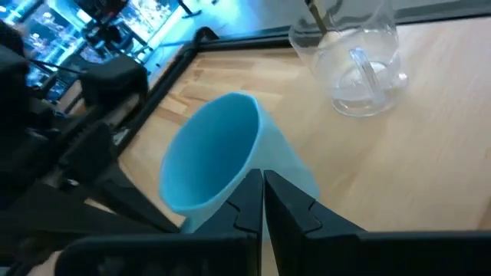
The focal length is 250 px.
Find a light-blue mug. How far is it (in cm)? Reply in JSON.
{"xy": [229, 142], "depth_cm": 20.6}
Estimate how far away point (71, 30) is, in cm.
348.8
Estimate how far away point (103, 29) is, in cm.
364.9
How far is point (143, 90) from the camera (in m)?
0.196
